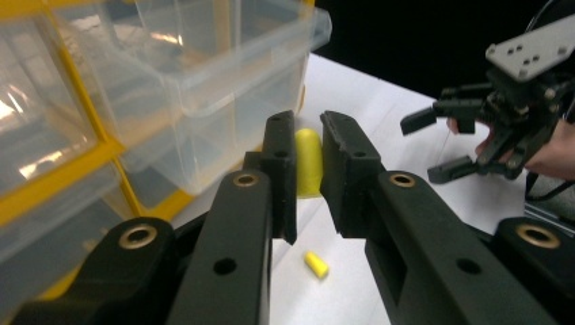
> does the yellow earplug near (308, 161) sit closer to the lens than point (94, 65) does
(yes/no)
Yes
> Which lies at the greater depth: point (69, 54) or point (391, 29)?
point (391, 29)
